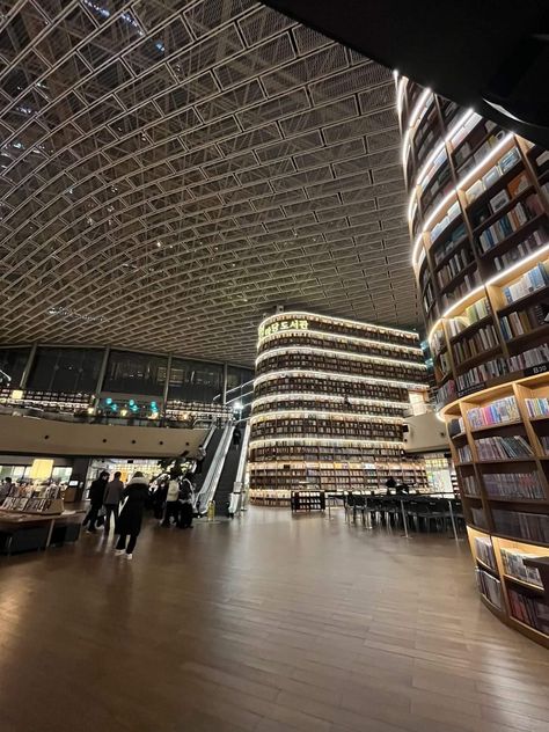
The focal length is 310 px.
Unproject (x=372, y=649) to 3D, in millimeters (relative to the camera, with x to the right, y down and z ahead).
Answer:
(689, 1995, 2182)

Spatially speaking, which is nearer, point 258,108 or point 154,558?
point 154,558

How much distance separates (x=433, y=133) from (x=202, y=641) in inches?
230

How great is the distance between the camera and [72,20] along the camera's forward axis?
24.1 ft

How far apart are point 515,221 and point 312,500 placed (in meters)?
11.9

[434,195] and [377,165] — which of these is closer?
[434,195]

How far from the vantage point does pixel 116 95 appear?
8828mm

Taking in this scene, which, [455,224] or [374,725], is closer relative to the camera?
[374,725]

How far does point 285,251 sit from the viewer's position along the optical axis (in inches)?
610

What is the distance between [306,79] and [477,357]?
9.53m

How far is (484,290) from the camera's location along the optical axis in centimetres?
297

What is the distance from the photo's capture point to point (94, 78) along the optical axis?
8.62 m

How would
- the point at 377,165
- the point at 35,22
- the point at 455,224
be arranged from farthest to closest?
1. the point at 377,165
2. the point at 35,22
3. the point at 455,224

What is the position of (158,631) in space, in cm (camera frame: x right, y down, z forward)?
(-91, 207, 241)

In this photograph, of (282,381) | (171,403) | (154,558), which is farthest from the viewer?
(171,403)

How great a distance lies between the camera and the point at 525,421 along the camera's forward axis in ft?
8.20

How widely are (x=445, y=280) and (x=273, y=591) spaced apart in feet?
13.0

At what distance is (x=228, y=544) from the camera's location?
5.61 meters

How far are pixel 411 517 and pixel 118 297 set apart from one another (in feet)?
60.9

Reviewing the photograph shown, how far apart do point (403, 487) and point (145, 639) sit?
10.5 m

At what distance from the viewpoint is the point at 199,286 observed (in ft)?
59.8

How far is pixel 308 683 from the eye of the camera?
5.93ft

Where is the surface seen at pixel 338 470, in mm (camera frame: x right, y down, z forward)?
(3094, 5045, 14906)
